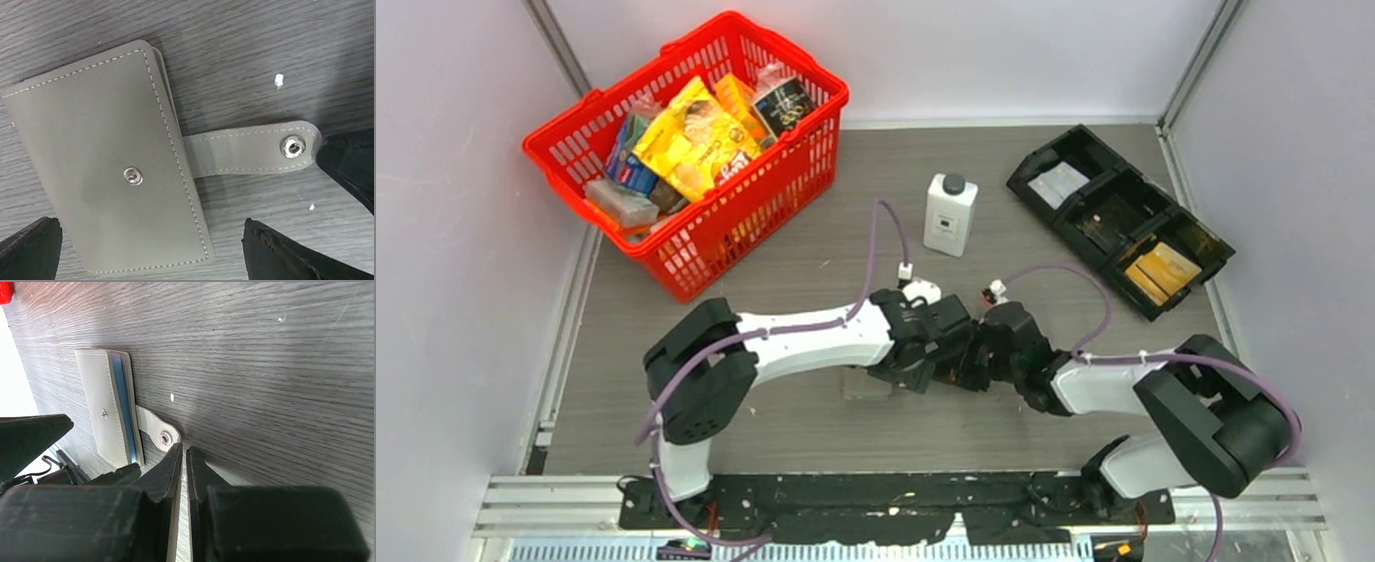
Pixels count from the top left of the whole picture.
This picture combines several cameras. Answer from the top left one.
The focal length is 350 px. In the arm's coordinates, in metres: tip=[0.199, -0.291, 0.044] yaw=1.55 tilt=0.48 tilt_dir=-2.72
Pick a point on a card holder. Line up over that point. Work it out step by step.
Card holder: pixel (110, 158)
Where the gripper would land: (156, 216)
Error right in the picture: about -0.021 m
Error up in the picture: about 0.028 m
Picture right, in the arm's axes = (cos(yaw), sin(yaw)) = (cos(1.55), sin(1.55)) = (0.021, 1.000)
Picture up, in the arm's axes = (-sin(yaw), cos(yaw)) = (-1.000, 0.021)
Move = error right * picture right + error up * picture up = -0.021 * (0.021, 1.000) + 0.028 * (-1.000, 0.021) = (-0.028, -0.020) m
Goal = tip + move = (0.199, -0.291) + (-0.028, -0.020) = (0.171, -0.311) m
Length of the move = sqrt((-0.028)^2 + (-0.020)^2) = 0.034 m
Lined up before moving (within 0.02 m)? 0.034 >= 0.02, so no
